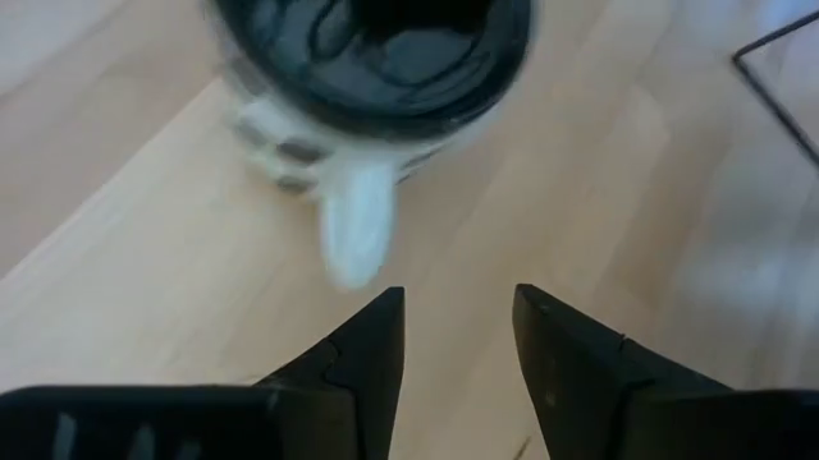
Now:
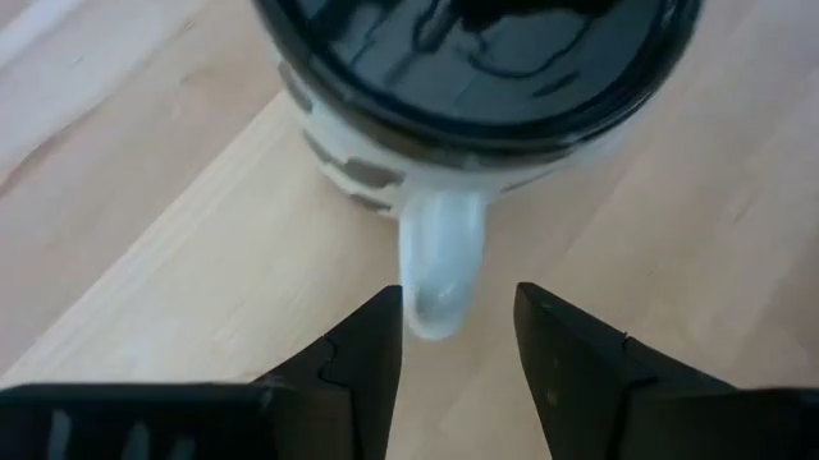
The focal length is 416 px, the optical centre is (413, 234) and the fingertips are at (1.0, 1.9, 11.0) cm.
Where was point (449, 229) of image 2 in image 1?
[366, 199]
